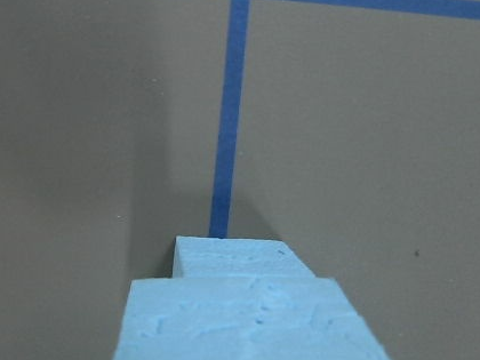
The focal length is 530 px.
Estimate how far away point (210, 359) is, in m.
0.123
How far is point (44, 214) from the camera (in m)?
0.269
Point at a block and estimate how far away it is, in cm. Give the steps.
Position in the image: (201, 257)
Edges: (175, 257), (296, 257)
Size in the image = 296 − 175 = 121 px
Physical size ≈ 5.9 cm
Distance from the camera = focal length × physical size ÷ size in the image = 530 × 5.9 ÷ 121 = 25.8 cm
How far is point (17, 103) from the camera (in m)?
0.263
